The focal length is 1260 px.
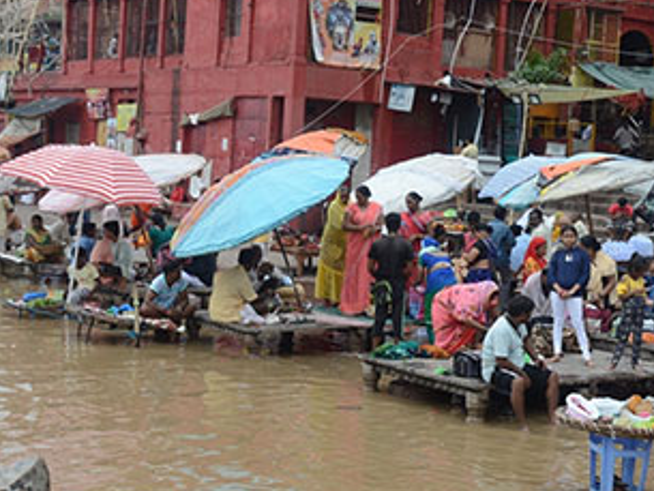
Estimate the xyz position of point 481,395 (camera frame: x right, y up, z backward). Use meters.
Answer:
(1.42, -1.38, -11.51)

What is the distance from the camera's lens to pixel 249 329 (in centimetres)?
1470

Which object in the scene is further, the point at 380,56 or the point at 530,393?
the point at 380,56

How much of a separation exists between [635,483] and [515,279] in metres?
8.23

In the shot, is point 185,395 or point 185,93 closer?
point 185,395

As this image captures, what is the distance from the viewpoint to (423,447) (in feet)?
35.1

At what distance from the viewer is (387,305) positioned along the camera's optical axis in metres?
14.7

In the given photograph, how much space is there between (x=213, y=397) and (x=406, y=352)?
2.10 m

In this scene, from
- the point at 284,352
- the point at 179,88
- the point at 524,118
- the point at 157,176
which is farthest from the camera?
the point at 179,88

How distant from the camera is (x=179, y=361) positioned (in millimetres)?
14383

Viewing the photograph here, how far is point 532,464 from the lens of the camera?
10.2m

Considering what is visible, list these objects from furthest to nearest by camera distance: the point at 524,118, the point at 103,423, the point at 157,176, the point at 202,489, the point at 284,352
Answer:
the point at 524,118 → the point at 157,176 → the point at 284,352 → the point at 103,423 → the point at 202,489

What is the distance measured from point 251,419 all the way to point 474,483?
8.83 ft

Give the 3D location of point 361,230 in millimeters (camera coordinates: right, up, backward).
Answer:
(434, 190, -15847)

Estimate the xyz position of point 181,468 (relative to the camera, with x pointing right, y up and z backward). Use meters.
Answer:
(-1.10, -1.70, -9.74)

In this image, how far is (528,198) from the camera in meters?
18.3

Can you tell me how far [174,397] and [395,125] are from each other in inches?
716

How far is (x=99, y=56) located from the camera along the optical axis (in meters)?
36.3

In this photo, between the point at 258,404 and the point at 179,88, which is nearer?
the point at 258,404

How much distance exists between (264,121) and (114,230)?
463 inches

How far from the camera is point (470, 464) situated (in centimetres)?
1012

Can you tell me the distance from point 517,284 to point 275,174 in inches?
147

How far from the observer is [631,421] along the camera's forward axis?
8858mm
